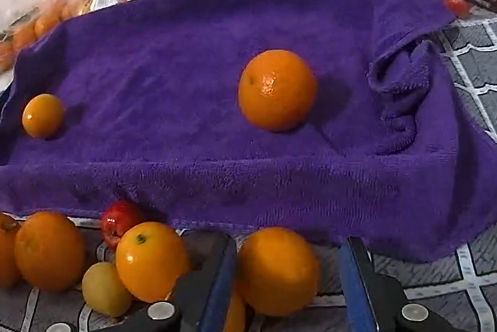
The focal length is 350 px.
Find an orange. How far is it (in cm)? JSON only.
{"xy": [278, 87], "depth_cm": 16.6}
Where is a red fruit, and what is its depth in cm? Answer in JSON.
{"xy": [120, 215], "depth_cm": 14.5}
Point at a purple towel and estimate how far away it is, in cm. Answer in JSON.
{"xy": [389, 163], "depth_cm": 12.3}
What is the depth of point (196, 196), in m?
0.14
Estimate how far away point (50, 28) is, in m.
0.36
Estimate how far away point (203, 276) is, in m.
0.09
